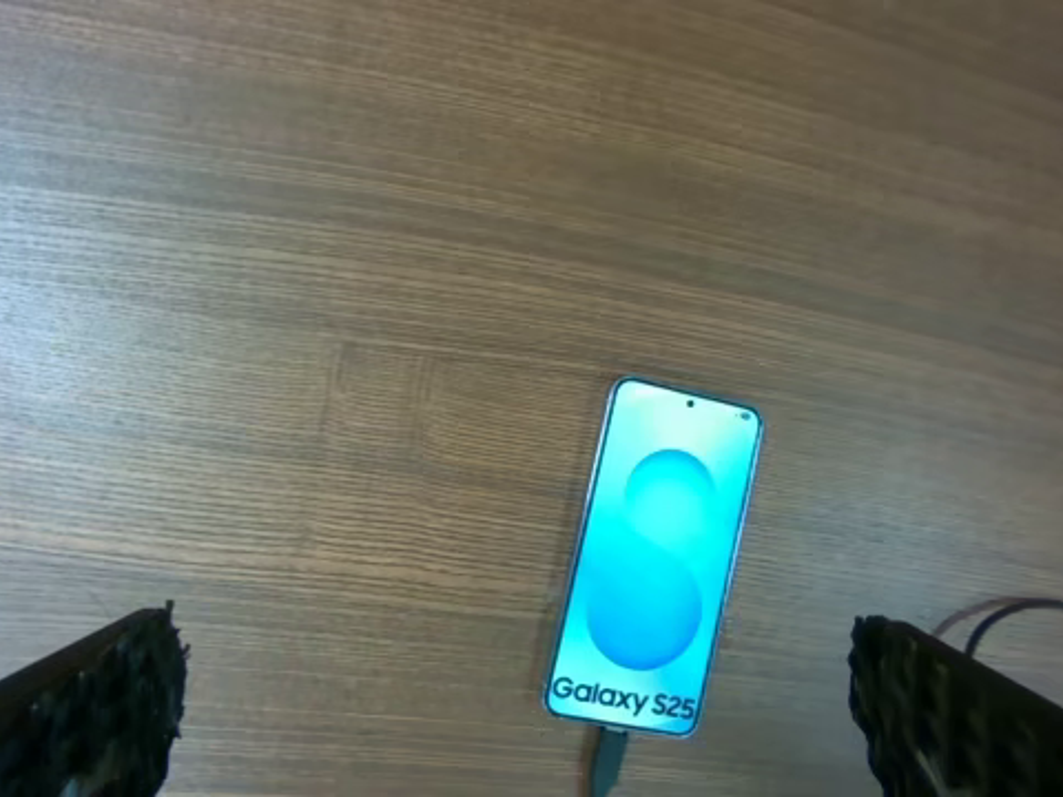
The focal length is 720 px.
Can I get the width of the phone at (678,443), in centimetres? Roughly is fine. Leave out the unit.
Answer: 7
